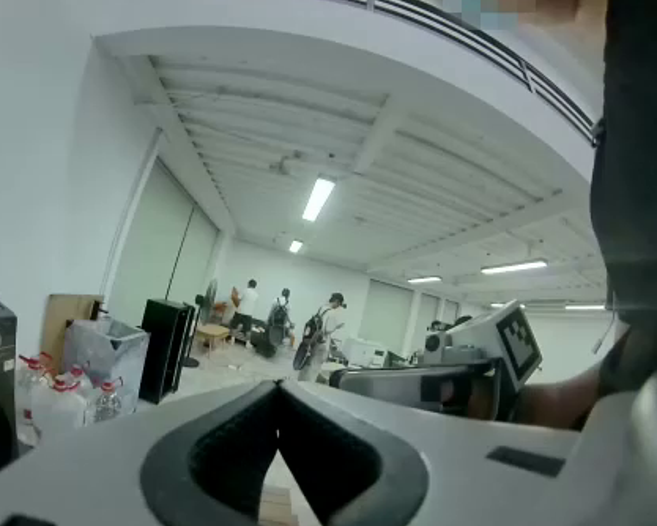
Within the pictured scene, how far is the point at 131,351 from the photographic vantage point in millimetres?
1347

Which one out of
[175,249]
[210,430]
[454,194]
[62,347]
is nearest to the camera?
[210,430]

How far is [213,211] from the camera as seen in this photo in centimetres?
399.8

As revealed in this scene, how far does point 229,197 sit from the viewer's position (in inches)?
149.93

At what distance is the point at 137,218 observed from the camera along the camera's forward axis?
200.5 cm

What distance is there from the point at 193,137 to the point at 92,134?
1.384 metres

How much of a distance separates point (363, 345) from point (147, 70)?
4.459m

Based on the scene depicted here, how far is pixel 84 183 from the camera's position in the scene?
1.059 m

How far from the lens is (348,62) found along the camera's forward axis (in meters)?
1.308

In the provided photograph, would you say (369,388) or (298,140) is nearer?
(369,388)

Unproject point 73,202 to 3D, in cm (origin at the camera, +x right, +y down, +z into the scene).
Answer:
(-169.4, -44.1, 99.5)

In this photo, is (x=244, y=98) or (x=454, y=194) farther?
(x=454, y=194)

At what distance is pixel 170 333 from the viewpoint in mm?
1883

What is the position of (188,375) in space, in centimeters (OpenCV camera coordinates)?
(-187.0, 159.4, 268.3)

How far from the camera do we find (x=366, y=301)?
5.101 m

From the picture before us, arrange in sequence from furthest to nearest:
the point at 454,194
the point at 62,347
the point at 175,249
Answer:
the point at 175,249 → the point at 454,194 → the point at 62,347

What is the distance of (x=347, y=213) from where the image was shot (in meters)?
3.546

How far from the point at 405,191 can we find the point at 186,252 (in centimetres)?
349.7

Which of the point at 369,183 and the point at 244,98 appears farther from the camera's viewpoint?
the point at 369,183

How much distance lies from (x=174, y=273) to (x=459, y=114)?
13.314 feet

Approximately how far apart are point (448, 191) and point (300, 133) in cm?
169.7

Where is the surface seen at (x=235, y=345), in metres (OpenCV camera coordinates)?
(-1.991, 1.854, 4.750)

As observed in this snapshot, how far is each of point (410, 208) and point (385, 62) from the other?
1982 millimetres
